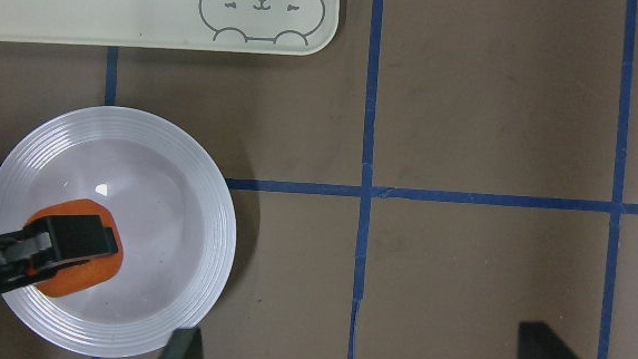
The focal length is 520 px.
Describe the move, relative to the hand, that would put the fingertips at the plate at (119, 157).
A) left 19.2 centimetres, up 1.6 centimetres, forward 31.0 centimetres
B) right 19.2 centimetres, up 1.6 centimetres, forward 31.0 centimetres
Answer: A) left 19.2 centimetres, up 1.6 centimetres, forward 31.0 centimetres
